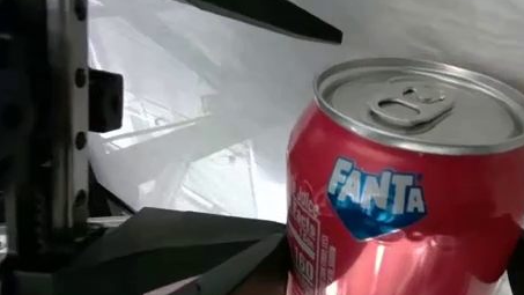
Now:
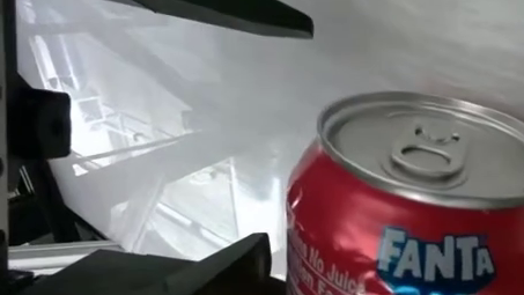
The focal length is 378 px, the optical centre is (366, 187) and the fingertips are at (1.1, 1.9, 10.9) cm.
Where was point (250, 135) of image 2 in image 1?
[267, 118]
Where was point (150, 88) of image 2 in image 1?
[175, 73]
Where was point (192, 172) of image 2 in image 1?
[212, 153]
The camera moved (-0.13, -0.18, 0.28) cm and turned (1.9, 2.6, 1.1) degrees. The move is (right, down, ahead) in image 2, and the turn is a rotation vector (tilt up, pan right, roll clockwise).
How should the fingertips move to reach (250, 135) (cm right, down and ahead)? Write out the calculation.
In image 1: (267, 118)
Lens distortion: small
Corrected for the turn = (267, 118) rotated by (-1.9, -2.6, -1.1) degrees = (248, 132)
Parallax in y = 132 - 135 = -3 px, too small to triangulate
Depth by eye ~ 17.4 cm
Right of the camera = (x - centre x) * depth / focal length = (250 - 366) * 17.4 / 378 = -5.3 cm
Down from the camera = (y - centre y) * depth / focal length = (135 - 187) * 17.4 / 378 = -2.4 cm
From the fingertips = (right, down, depth) - fingertips = (-5.3, -2.4, 17.4) - (1.1, 1.9, 10.9) = (-6.4, -4.3, 6.5) cm
Between the fingers? no
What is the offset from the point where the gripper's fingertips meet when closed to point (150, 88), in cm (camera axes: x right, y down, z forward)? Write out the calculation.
In image 1: (175, 73)
Lens distortion: small
Corrected for the turn = (175, 73) rotated by (-1.9, -2.6, -1.1) degrees = (153, 88)
Parallax in x = 153 - 150 = 3 px, too small to triangulate
Depth by eye ~ 20.5 cm
Right of the camera ~ -11.9 cm
Down from the camera ~ -5.4 cm
From the fingertips = (right, down, depth) - fingertips = (-11.9, -5.4, 20.5) - (1.1, 1.9, 10.9) = (-13.0, -7.3, 9.6) cm
Between the fingers? no
